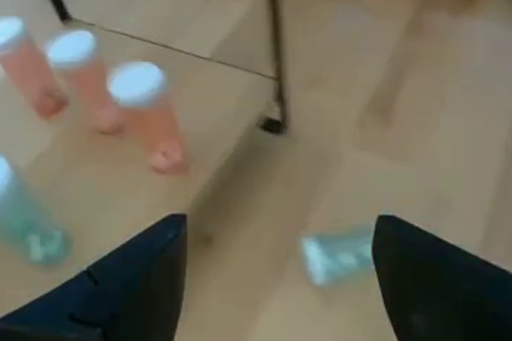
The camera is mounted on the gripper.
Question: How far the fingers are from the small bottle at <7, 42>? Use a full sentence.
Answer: The small bottle at <7, 42> lies roughly 8.9 inches from the fingertips.

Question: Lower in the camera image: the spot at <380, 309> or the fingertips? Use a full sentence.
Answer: The spot at <380, 309> is lower in the camera image.

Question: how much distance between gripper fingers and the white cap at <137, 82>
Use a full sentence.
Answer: From the end effector fingertips to the white cap at <137, 82> it is 5.4 inches.

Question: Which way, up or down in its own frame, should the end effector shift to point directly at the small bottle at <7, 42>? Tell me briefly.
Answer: Move up.

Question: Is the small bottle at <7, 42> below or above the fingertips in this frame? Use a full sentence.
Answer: The small bottle at <7, 42> appears above the fingertips in the frame.

